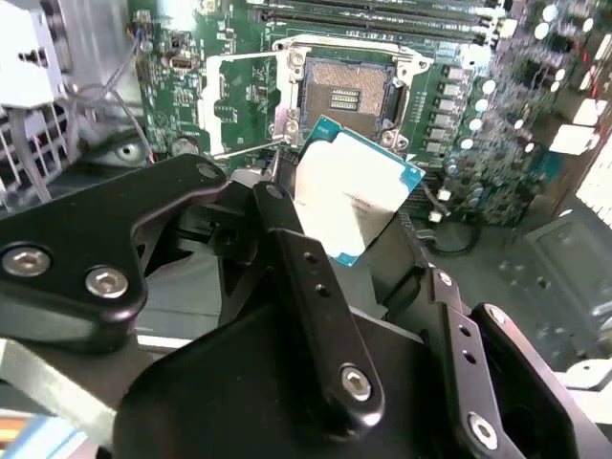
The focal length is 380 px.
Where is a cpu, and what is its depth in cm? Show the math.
Location: (353, 190)
Edges: (296, 167), (389, 221)
Size in pixels = √((389 - 296)² + (221 - 167)²) = 108 px
Actual size ≈ 4.4 cm
Distance = focal length × actual size / size in pixels = 380 × 4.4 / 108 = 15.5 cm
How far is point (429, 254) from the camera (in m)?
0.29
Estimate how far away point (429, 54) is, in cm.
24.3
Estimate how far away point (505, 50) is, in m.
0.24
